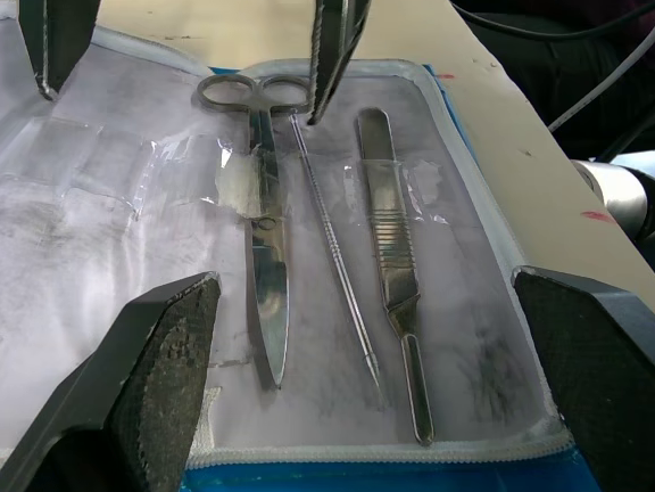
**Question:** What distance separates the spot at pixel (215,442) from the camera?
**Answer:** About 3.3 in

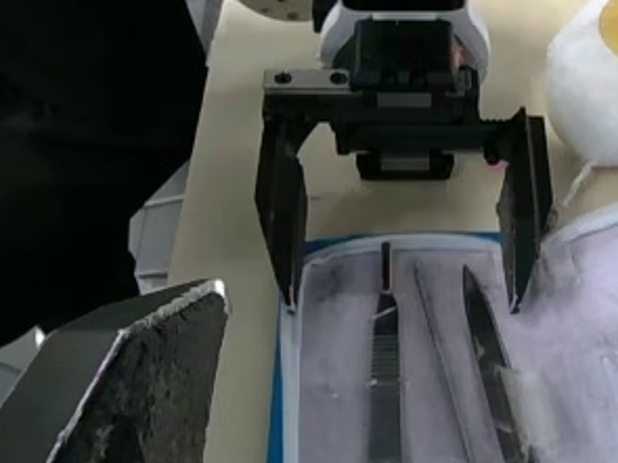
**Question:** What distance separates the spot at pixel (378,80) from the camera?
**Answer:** About 10.9 in

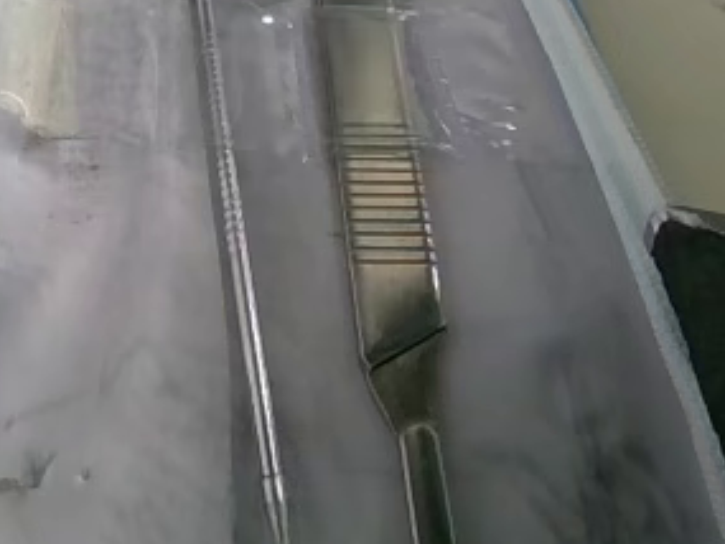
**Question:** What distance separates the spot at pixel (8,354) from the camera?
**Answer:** About 3.8 in

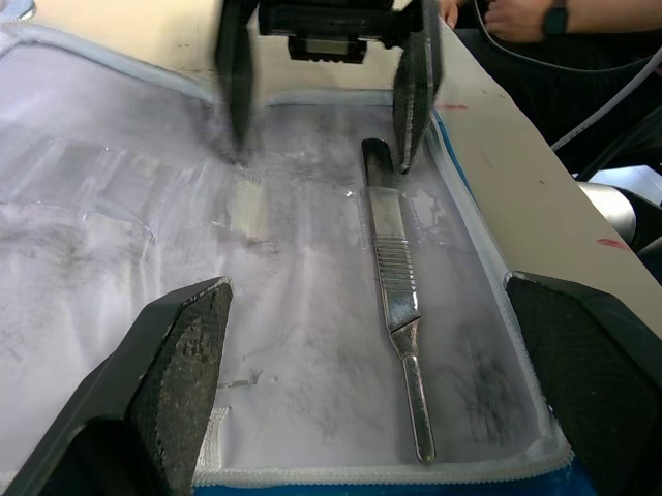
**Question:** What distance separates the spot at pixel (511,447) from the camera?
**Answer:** About 3.3 in

